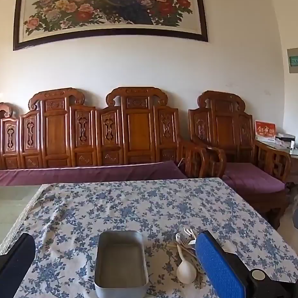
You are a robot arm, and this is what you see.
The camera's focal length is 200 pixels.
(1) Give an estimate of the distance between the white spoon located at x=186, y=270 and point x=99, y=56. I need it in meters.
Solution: approx. 1.684 m
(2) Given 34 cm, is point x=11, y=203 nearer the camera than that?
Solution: no
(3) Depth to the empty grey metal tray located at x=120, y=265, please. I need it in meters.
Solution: approx. 0.458 m
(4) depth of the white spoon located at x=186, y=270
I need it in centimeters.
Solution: approx. 42.1 cm
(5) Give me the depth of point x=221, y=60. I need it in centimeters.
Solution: approx. 172.3 cm
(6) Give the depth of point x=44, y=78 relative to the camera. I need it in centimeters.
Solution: approx. 152.8 cm
